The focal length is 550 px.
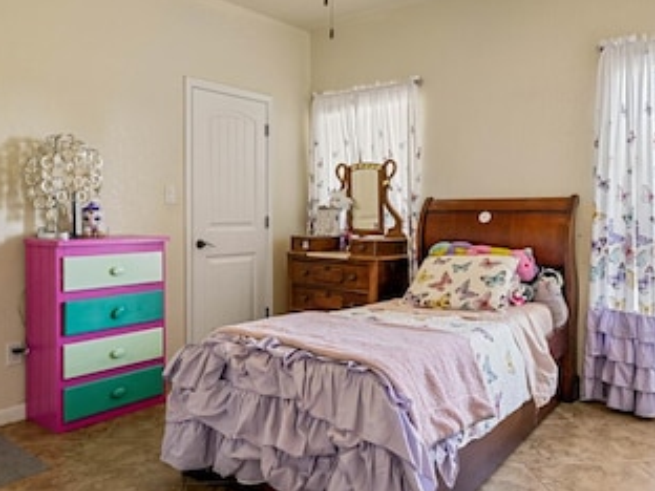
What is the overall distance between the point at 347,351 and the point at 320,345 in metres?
0.14

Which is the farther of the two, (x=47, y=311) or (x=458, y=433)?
(x=47, y=311)

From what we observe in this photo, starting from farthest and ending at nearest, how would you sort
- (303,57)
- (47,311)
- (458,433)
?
(303,57) → (47,311) → (458,433)

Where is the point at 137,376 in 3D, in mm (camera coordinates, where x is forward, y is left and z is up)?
(3351, 1095, -749)

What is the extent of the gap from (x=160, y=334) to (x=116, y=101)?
1488 millimetres

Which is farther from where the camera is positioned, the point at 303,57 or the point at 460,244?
the point at 303,57

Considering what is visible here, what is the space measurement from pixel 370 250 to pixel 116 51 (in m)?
2.09

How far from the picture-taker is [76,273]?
3.01 m

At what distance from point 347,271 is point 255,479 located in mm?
1803

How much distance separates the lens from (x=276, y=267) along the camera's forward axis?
457cm

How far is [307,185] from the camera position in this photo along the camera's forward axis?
15.4 feet

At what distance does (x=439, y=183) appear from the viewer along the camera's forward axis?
3903mm

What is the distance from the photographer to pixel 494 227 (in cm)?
358

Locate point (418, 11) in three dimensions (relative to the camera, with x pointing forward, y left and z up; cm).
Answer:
(395, -69, 176)

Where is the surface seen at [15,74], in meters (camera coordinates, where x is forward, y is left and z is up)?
(3.07, 1.71, 0.96)

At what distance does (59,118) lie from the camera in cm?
327

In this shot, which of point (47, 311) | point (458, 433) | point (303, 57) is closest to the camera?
point (458, 433)

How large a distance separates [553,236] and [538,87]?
0.97 metres

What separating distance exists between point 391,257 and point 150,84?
1995mm

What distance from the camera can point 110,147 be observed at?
3.51 metres

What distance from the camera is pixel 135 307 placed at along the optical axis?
129 inches

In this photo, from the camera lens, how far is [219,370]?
90.2 inches
